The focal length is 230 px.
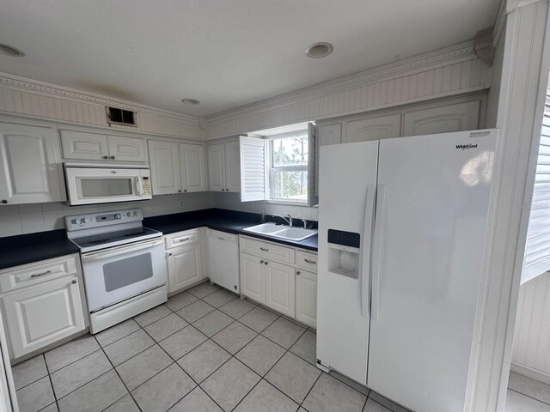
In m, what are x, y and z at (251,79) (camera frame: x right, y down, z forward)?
(-0.21, -1.12, 2.02)

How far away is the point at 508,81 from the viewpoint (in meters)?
1.12

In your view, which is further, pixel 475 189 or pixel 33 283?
pixel 33 283

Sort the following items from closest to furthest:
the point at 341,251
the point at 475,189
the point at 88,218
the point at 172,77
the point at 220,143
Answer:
the point at 475,189 → the point at 341,251 → the point at 172,77 → the point at 88,218 → the point at 220,143

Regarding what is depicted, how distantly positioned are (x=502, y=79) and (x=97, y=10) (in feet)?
6.77

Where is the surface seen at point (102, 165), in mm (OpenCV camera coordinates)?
(-1752, -415, 2326)

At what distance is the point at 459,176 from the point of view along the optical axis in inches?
45.9

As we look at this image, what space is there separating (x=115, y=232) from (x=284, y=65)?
2544mm

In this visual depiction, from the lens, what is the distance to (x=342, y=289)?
159 cm

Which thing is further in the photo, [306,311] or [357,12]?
[306,311]

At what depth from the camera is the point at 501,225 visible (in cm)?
117

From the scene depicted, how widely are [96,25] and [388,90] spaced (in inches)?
76.7

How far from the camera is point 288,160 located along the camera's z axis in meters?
2.94

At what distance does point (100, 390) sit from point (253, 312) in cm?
138

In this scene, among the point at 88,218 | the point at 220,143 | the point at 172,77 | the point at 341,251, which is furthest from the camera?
the point at 220,143

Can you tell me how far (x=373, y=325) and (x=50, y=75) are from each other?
10.2 feet

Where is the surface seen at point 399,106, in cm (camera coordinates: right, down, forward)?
(97, -77, 178)

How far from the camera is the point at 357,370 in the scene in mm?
1577

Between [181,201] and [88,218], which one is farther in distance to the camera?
[181,201]

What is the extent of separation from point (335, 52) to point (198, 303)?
9.39 feet

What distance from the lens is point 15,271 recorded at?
1784 millimetres

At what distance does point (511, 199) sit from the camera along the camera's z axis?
1146 mm

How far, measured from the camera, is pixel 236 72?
74.5 inches
